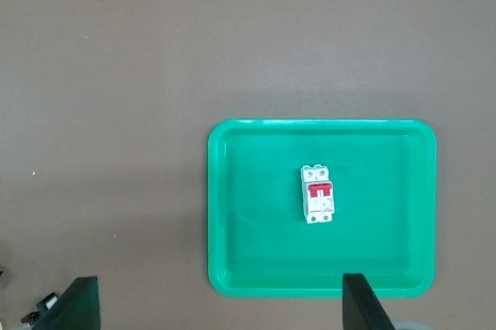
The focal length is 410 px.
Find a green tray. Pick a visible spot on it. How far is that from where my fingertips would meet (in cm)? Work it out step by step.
Where the fingertips would meet: at (220, 282), depth ≈ 16.4 cm
Green tray: at (265, 252), depth ≈ 63.2 cm
Forward = object depth − fingertip depth = 63.2 − 16.4 = 46.8 cm
Right of the fingertips ≈ 3.7 cm
Down from the fingertips ≈ 12.5 cm
Distance = √(forward² + right² + down²) = √(46.8² + 3.7² + 12.5²) = 48.6 cm
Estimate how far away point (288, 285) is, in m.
0.61
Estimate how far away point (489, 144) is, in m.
0.62
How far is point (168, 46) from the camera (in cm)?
62.6
